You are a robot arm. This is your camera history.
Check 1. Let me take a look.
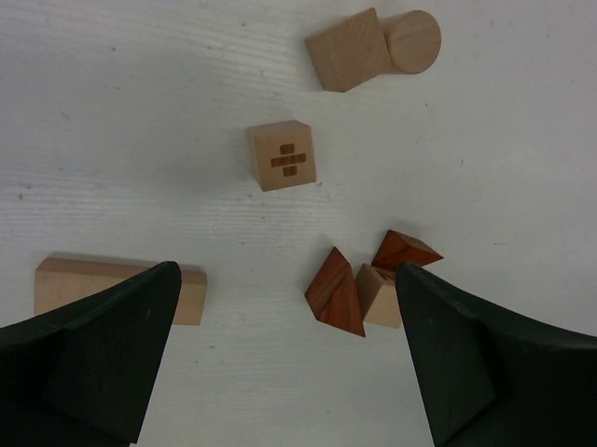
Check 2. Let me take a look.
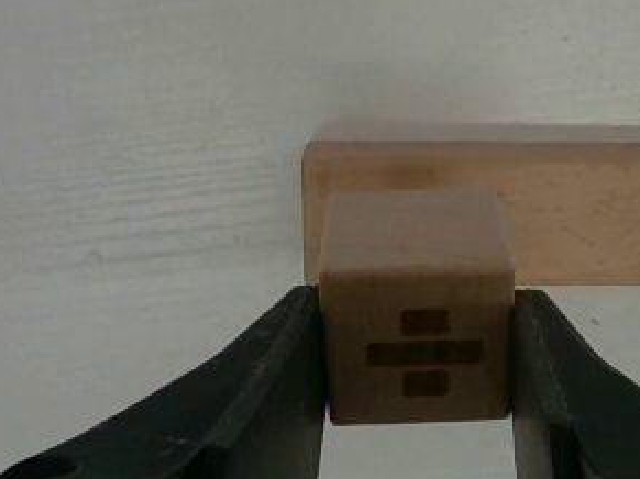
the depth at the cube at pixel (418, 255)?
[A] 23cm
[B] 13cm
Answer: B
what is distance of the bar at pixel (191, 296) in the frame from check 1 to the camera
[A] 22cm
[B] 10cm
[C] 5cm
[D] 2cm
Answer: A
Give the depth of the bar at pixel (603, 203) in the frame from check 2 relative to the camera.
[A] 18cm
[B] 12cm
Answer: A
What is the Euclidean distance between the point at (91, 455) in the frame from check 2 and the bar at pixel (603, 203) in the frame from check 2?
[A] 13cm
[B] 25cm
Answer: A
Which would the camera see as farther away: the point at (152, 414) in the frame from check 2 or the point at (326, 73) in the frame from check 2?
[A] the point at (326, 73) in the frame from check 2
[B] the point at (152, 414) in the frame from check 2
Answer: A
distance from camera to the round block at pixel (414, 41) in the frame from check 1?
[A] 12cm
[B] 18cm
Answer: B
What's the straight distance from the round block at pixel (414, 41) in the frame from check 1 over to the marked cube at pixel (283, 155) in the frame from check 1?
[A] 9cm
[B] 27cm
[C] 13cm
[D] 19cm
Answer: A
